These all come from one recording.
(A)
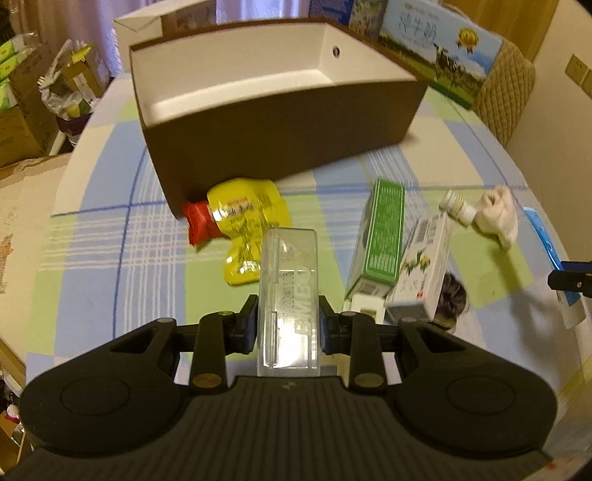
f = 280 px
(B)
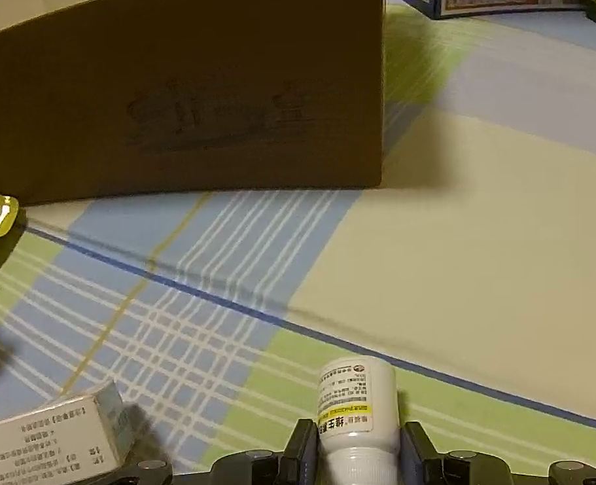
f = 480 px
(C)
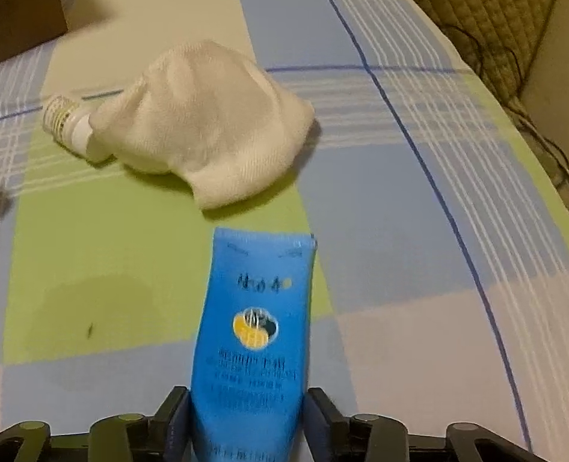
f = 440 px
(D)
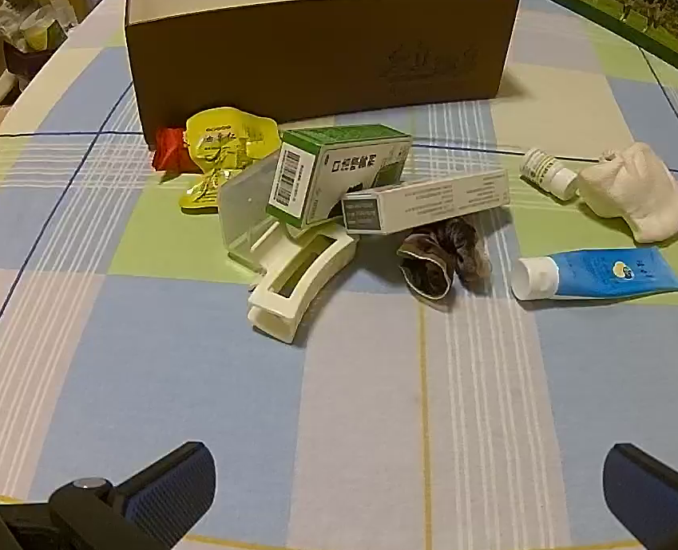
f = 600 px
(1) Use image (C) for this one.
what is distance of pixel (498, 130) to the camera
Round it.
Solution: 27 cm
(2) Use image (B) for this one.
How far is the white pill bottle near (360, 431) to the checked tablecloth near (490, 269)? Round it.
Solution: 11 cm
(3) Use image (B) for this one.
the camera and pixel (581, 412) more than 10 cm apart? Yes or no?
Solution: yes
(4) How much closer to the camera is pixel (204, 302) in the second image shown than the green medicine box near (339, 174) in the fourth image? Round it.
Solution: 16 cm
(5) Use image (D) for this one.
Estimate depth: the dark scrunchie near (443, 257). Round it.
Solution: 37 cm
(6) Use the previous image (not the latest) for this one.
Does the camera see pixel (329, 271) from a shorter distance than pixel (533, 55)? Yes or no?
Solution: yes
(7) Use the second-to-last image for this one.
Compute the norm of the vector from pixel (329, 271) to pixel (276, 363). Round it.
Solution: 7 cm
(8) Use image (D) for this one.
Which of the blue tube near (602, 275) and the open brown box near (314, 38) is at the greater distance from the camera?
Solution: the open brown box
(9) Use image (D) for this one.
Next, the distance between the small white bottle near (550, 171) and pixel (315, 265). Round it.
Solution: 22 cm
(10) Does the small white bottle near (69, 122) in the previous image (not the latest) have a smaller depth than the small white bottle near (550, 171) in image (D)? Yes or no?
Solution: yes
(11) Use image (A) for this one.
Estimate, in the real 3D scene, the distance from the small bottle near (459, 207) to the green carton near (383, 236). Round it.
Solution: 16 cm
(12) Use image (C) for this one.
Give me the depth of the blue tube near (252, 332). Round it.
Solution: 15 cm
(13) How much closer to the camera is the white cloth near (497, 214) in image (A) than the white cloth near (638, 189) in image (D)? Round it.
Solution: 15 cm
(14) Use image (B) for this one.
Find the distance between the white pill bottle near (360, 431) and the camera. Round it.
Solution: 12 cm
